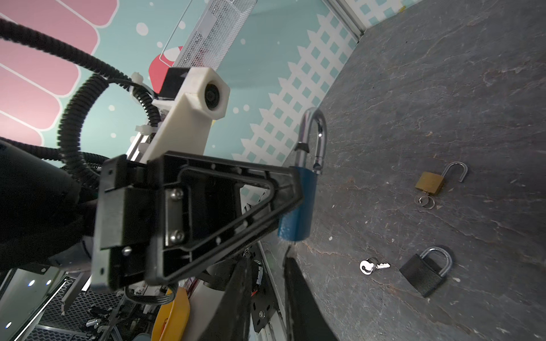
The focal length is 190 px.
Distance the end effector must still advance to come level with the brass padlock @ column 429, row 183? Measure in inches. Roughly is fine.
6 inches.
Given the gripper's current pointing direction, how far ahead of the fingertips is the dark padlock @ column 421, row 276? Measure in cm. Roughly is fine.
Estimated 7 centimetres.
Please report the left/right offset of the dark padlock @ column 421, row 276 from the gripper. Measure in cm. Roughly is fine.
It comes to 17 centimetres right.
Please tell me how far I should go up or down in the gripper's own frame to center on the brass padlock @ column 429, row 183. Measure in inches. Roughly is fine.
Go 2 inches down.
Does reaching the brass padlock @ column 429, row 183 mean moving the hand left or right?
Right!
